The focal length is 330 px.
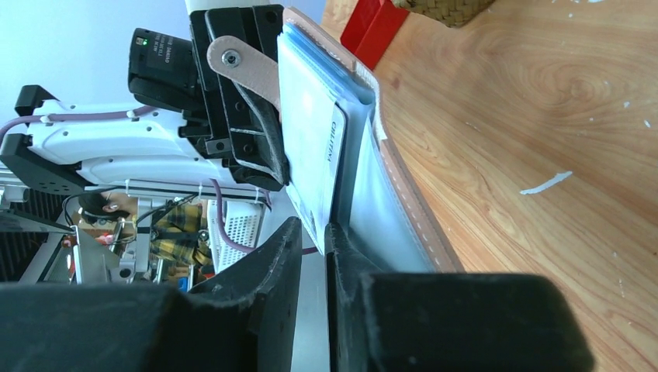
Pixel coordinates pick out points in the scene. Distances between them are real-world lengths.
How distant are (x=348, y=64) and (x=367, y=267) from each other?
72 mm

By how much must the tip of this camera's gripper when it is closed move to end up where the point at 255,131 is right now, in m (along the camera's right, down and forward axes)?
(-0.039, -0.052, 0.065)

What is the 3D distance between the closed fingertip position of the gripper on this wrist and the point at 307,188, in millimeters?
19

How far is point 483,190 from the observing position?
0.244 m

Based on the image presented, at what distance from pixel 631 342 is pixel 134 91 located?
0.366 metres

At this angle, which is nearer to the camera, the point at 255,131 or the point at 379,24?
the point at 255,131

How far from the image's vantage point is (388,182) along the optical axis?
103mm

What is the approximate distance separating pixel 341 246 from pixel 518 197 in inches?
6.49

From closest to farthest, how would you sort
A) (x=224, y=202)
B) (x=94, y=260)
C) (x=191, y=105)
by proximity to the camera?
1. (x=191, y=105)
2. (x=94, y=260)
3. (x=224, y=202)

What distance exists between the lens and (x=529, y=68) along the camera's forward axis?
0.218 m

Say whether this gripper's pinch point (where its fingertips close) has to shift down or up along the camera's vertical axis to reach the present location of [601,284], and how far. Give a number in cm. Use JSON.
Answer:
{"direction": "down", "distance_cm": 3.3}

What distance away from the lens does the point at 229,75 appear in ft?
0.586

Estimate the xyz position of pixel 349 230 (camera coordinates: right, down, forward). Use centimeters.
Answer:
(1.0, 1.9, 13.6)

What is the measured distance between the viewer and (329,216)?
5.48 inches

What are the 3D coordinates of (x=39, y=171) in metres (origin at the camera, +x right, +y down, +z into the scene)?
(-0.344, -0.015, 0.396)

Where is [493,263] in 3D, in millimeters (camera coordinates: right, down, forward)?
(117, 56, 231)

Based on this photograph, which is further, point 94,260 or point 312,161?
point 94,260

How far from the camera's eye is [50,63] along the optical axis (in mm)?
606

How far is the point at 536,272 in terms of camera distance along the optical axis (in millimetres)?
201

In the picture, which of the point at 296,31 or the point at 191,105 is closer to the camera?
the point at 296,31

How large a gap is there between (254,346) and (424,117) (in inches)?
11.50

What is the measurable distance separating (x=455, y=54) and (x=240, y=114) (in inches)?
7.50

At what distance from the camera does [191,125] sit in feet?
1.155

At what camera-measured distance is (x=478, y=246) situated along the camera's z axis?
0.243m

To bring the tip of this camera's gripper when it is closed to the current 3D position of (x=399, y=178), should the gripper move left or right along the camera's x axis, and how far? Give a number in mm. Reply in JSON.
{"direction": "right", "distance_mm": 29}

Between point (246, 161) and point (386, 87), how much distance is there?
8.79 inches

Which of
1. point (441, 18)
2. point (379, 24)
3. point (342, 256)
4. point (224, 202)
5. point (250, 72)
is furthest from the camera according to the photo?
point (224, 202)
